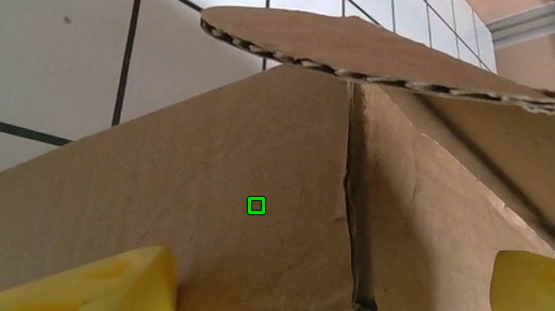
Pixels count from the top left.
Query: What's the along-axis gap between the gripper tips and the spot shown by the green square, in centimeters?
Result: 0.8 cm.
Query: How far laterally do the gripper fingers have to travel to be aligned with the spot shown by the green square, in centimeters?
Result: Left: 1.5 cm.
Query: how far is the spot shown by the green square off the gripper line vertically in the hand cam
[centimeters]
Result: Up: 1.0 cm.
